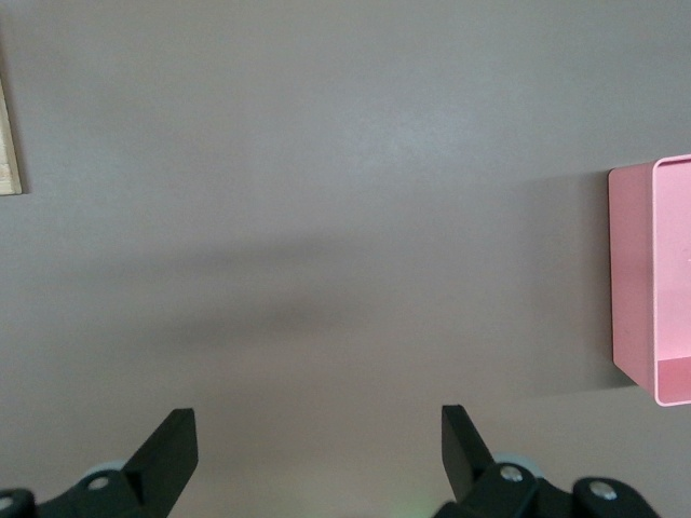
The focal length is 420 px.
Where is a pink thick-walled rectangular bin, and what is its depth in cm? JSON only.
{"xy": [649, 193], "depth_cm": 50.2}
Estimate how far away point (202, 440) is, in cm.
64.6
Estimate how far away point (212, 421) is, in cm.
64.1
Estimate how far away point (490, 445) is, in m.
0.653
